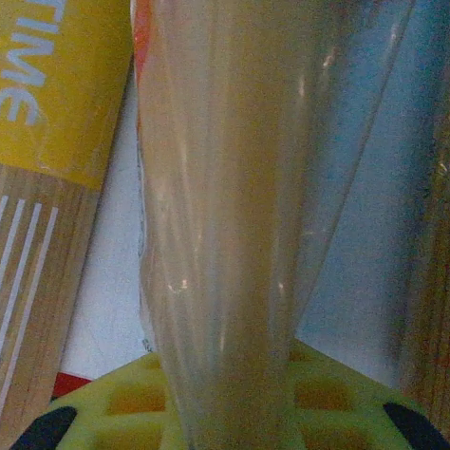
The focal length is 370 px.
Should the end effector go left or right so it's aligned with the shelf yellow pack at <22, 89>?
Left

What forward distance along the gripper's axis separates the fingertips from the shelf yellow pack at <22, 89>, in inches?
2.7 in

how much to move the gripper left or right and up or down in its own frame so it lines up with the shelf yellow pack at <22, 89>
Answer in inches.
Left by 2.8 in and up by 2.3 in

